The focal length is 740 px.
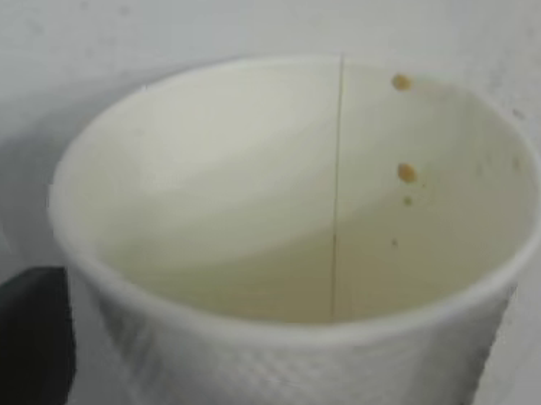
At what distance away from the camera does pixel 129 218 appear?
159 mm

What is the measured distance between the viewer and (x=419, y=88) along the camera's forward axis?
0.516 ft

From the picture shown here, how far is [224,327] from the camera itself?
10.6 centimetres

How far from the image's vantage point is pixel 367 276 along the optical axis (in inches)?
7.11

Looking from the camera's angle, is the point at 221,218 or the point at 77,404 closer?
the point at 221,218

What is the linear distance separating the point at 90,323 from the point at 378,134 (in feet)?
0.336

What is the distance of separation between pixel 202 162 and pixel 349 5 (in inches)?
1.95

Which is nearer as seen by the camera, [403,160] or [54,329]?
[54,329]

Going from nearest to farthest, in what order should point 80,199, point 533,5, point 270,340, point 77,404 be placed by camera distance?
point 270,340 → point 80,199 → point 533,5 → point 77,404

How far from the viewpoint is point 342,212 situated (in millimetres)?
179

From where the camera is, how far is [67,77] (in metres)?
0.176

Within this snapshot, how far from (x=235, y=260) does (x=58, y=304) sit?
0.215 ft

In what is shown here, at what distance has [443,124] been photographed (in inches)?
6.20

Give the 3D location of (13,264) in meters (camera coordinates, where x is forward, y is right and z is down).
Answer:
(0.202, -0.066, 0.016)

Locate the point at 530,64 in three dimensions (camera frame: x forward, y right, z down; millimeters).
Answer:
(178, 64, -34)

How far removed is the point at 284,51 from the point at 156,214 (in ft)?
0.156

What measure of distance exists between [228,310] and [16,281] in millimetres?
77

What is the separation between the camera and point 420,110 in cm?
15.9

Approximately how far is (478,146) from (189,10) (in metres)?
0.071

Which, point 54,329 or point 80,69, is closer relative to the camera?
point 54,329

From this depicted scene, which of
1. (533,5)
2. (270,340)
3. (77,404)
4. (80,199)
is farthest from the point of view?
(77,404)

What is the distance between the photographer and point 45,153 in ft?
0.610

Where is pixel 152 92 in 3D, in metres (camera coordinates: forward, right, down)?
(0.162, -0.025, -0.024)
